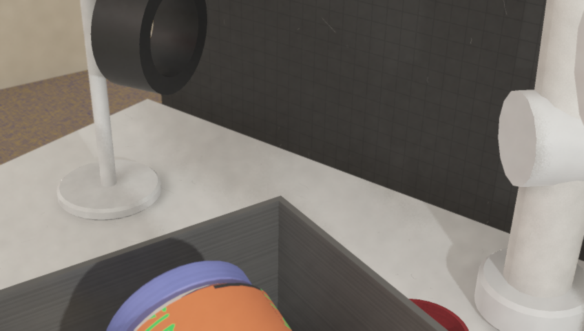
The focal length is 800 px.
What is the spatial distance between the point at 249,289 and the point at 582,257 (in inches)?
22.13

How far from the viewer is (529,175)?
1.982 ft

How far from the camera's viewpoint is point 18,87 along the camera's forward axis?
2.787 m

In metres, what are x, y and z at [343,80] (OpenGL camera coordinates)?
(0.060, 0.098, -0.921)

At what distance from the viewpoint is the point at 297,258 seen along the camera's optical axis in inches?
17.84

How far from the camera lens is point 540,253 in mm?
655

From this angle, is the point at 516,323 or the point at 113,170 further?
the point at 113,170

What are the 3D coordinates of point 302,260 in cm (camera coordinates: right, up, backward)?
(0.6, -5.3, -44.8)

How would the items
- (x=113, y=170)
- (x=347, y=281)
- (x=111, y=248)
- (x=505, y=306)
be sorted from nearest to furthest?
(x=347, y=281), (x=505, y=306), (x=111, y=248), (x=113, y=170)

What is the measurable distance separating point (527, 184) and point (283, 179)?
0.349 metres

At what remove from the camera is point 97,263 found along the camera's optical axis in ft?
1.312

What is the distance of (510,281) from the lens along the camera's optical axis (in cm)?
68.8

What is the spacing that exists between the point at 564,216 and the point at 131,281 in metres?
0.371

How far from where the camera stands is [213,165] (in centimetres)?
93.3

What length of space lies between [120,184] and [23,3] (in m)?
2.049

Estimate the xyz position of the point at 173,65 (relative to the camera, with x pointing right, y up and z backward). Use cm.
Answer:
(-10.6, 9.0, -71.9)

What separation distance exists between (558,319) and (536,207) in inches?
3.87

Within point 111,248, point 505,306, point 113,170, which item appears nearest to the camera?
point 505,306

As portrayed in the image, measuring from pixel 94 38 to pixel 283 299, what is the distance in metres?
0.302

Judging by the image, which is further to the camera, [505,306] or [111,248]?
[111,248]

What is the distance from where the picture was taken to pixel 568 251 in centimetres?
65.4

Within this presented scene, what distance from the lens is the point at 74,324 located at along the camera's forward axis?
408 millimetres

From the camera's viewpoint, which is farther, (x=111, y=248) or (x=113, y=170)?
(x=113, y=170)
